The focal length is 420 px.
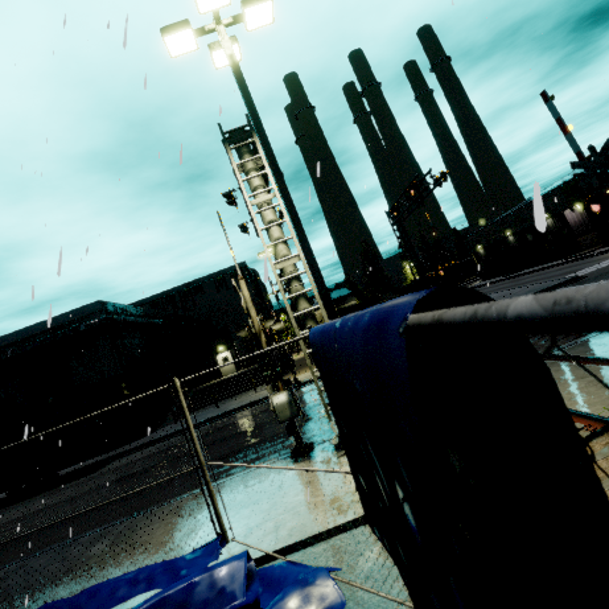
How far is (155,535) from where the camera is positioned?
987 centimetres

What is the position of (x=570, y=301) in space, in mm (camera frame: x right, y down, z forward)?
(224, -4, 373)

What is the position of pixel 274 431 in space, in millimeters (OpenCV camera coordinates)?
(-1294, 5023, 17603)

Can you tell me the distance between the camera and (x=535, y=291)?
29.4 metres

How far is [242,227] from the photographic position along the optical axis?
18.1 m

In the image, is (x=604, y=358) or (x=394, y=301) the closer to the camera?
(x=394, y=301)

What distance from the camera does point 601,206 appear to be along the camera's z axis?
13.1 meters

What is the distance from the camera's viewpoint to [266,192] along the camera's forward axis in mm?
11148

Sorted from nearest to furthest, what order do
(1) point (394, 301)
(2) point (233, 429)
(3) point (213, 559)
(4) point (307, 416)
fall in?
(1) point (394, 301)
(3) point (213, 559)
(4) point (307, 416)
(2) point (233, 429)

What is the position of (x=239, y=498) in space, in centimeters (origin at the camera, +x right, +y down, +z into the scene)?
(-154, 444, 1021)

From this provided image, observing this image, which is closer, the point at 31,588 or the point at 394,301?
the point at 394,301

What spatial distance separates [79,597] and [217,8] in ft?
36.3

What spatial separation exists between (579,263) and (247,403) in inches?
1340

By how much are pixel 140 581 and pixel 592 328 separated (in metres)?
9.09

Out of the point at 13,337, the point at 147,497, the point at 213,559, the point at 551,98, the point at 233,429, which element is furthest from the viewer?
the point at 13,337

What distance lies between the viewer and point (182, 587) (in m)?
6.22

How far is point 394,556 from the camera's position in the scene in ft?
10.8

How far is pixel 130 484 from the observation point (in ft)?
58.8

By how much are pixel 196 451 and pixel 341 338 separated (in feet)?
24.2

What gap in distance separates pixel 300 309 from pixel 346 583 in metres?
6.31

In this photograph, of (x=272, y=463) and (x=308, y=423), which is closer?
(x=272, y=463)

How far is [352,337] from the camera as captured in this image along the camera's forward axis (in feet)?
4.28

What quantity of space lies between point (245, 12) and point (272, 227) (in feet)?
16.2
